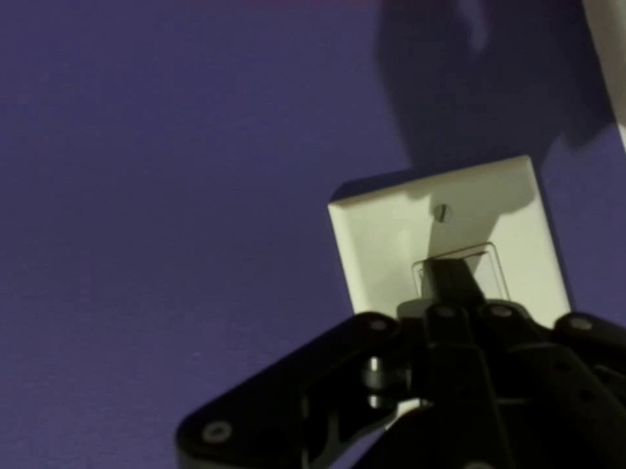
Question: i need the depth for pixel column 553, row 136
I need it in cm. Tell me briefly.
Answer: About 18.2 centimetres.

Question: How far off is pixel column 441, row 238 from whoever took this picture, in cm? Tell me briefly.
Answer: Roughly 17.9 centimetres from the viewpoint.

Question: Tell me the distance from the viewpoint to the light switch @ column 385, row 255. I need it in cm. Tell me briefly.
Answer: Looks like 17.9 centimetres.

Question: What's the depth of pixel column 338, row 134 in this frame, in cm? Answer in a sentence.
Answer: That's 18.2 centimetres.

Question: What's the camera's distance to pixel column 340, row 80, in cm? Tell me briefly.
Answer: Close to 18.2 centimetres.

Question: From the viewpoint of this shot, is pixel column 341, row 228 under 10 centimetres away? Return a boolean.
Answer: false

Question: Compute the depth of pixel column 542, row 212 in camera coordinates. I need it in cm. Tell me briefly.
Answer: About 17.9 centimetres from the camera.

